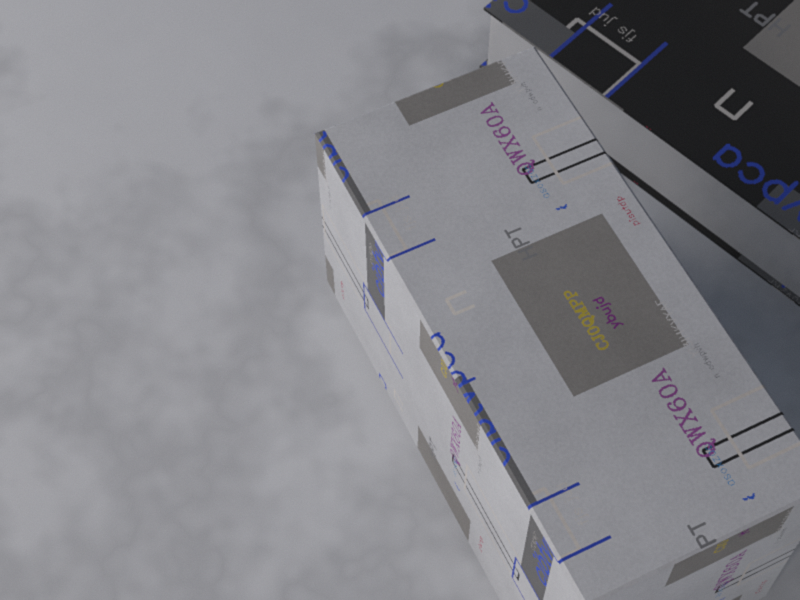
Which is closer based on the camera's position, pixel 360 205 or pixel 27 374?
pixel 360 205

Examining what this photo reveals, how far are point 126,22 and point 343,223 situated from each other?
14.3 centimetres

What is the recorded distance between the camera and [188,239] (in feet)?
1.48

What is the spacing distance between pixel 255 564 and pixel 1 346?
99mm

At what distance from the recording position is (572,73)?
17.60 inches

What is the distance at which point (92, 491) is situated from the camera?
1.354 ft

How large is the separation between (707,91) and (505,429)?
15.1 cm

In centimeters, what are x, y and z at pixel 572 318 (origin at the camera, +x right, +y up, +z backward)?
(4.0, -0.4, -35.4)

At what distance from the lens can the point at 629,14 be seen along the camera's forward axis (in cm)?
45.7

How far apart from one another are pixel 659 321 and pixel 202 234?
15.6cm

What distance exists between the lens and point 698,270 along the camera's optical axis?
0.45 m

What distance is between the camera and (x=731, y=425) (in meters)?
0.34

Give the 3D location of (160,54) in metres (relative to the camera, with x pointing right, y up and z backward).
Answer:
(-0.076, 0.078, -0.486)

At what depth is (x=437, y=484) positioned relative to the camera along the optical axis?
16.25 inches

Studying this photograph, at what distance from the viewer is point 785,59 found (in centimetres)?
44.9

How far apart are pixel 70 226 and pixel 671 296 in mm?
189

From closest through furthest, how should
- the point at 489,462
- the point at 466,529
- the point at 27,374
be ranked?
the point at 489,462 < the point at 466,529 < the point at 27,374

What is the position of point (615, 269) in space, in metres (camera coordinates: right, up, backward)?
(0.051, 0.007, -0.361)

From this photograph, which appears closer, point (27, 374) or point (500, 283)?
point (500, 283)

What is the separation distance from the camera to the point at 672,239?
45.2 centimetres

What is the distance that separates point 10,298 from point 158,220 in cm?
4.9

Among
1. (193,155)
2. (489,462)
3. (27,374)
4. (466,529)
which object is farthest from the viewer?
(193,155)
